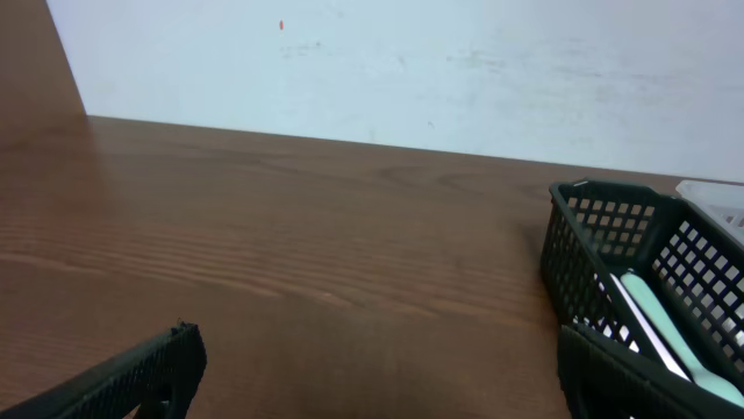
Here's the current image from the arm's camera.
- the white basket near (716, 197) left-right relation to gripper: right
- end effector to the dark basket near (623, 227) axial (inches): 9.9
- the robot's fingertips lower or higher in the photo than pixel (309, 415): higher
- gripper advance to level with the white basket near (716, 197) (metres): 0.271
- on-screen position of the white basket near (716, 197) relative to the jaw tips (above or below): above
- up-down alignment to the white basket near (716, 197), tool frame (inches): 3.2 down
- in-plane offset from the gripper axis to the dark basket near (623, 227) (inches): 9.6 to the right, then 4.1 down
